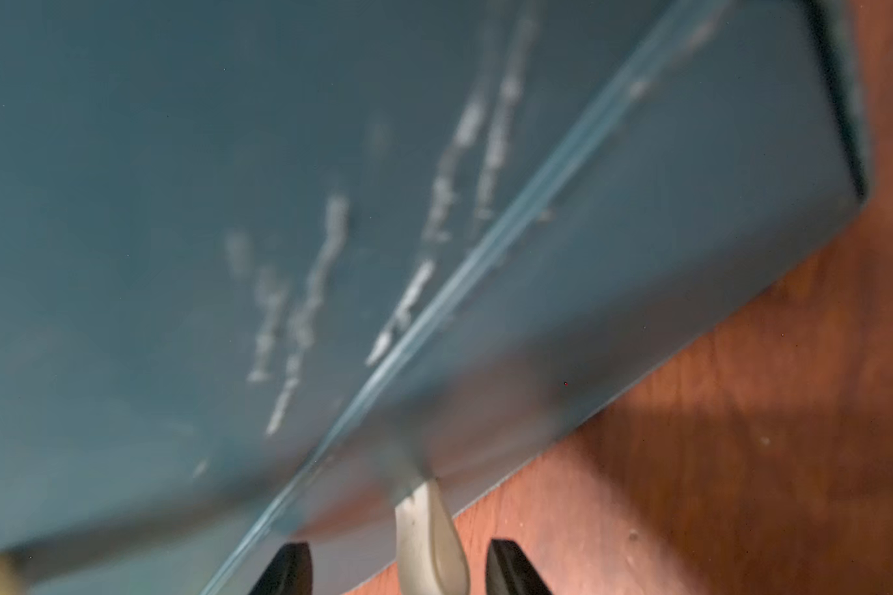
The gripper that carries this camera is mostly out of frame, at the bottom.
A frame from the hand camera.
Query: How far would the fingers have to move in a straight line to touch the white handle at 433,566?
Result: About 0.8 cm from the white handle at 433,566.
